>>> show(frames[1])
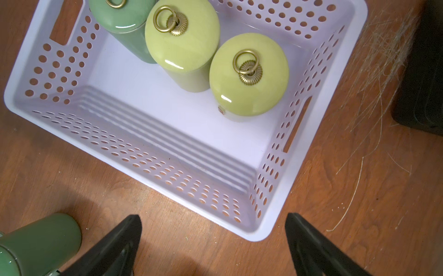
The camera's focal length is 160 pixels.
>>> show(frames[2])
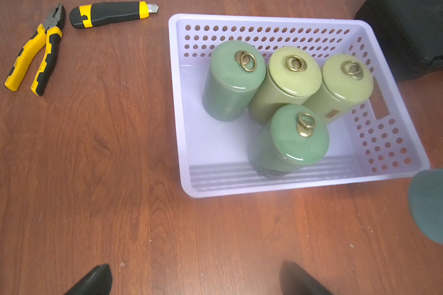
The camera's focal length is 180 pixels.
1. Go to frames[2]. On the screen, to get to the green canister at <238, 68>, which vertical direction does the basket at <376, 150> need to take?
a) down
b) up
b)
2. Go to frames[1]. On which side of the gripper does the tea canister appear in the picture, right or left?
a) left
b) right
a)
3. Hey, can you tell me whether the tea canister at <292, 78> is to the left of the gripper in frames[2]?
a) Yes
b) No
b)
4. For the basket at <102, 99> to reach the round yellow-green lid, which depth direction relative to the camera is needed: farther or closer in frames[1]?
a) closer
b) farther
a)
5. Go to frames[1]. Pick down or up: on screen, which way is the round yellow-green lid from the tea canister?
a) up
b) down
b)
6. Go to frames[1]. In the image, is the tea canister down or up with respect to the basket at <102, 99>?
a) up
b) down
a)
